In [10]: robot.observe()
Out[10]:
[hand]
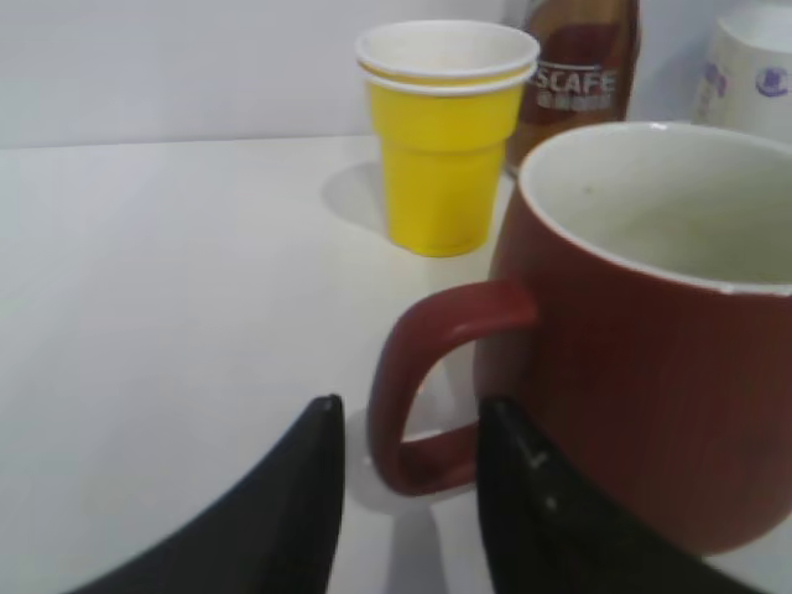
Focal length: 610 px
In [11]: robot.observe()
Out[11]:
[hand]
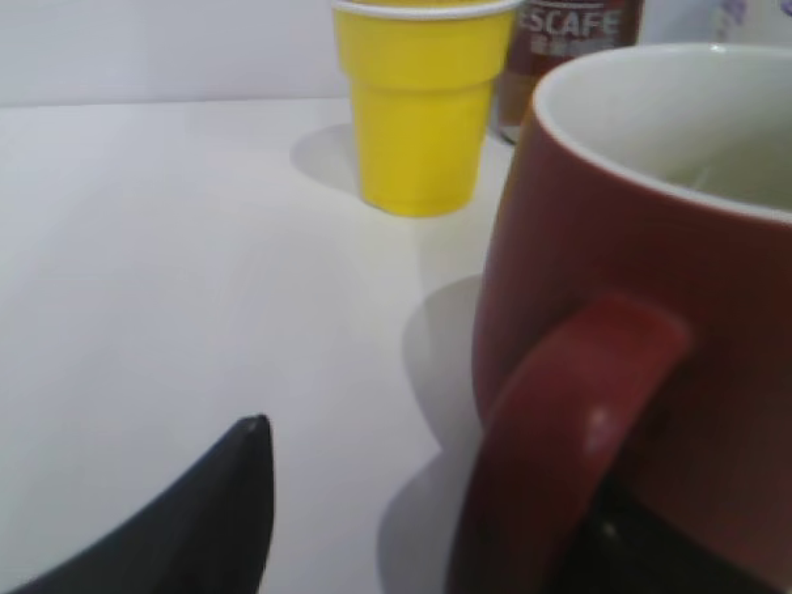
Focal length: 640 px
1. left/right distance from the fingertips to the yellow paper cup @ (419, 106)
right by 1.2 cm
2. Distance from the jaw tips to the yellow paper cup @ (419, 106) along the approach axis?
12.6 cm
